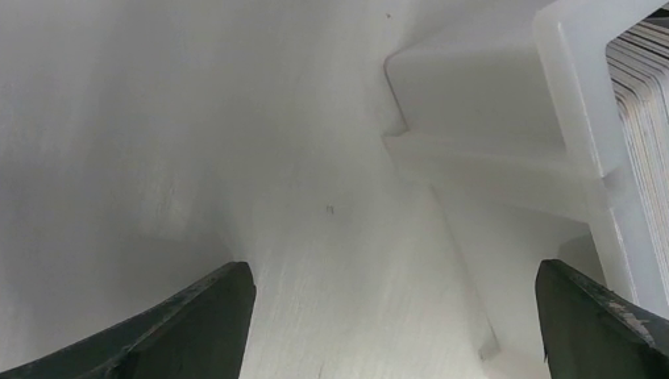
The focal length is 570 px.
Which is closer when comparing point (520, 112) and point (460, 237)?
point (520, 112)

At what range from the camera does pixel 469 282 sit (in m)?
0.19

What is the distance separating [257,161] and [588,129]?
0.09 m

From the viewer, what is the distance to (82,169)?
136 millimetres

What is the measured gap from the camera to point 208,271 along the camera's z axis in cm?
15.1

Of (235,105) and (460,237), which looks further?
(460,237)

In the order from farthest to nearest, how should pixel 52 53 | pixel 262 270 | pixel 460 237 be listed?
1. pixel 460 237
2. pixel 262 270
3. pixel 52 53

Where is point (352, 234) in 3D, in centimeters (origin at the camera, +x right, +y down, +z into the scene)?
(0.6, 1.3, 16.8)

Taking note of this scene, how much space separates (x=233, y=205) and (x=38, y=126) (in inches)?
1.84

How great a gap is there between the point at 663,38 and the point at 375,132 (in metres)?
0.08

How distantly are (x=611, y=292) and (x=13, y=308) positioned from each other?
0.423 feet

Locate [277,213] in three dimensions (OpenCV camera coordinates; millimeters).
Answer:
(-15, 7, 157)

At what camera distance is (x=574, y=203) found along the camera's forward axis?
0.11 meters

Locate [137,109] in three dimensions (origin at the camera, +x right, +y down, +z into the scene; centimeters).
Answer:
(-4.5, -1.8, 13.9)

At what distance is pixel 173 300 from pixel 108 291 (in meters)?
0.03

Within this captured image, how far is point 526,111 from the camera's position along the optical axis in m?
0.11

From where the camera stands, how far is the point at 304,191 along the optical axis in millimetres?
160

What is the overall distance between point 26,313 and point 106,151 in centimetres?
4.0

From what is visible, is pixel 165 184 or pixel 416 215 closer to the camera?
pixel 165 184

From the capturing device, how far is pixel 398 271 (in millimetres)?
177

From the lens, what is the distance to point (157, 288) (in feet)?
0.48

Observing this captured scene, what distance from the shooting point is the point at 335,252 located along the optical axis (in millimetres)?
167

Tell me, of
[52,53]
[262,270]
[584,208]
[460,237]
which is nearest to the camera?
[584,208]
